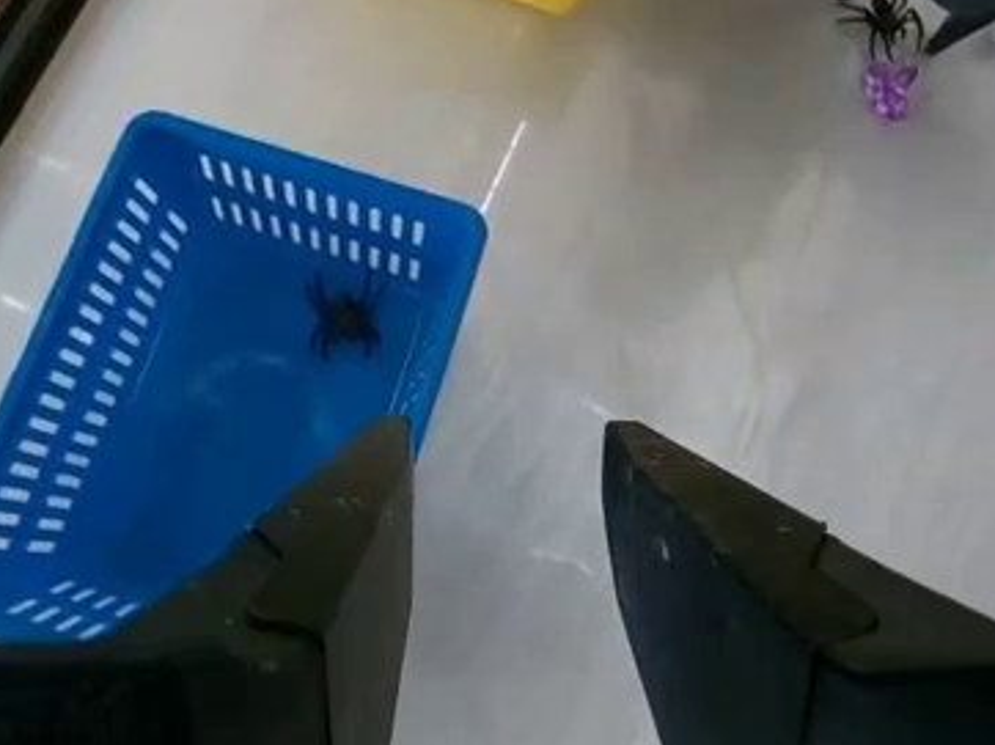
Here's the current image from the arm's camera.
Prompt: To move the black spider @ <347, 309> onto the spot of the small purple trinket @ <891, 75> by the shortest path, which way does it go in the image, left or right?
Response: right

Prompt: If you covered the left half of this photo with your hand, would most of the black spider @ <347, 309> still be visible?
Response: no

